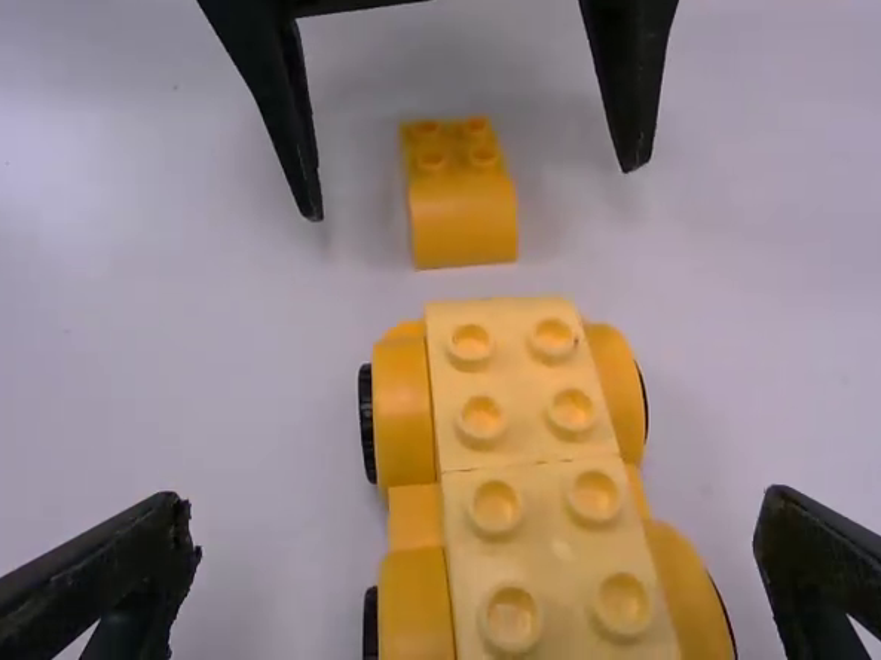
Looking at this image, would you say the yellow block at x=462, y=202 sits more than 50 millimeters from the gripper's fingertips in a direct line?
yes
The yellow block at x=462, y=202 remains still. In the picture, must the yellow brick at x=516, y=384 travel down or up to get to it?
up
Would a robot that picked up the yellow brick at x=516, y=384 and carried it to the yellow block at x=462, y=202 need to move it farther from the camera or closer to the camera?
farther
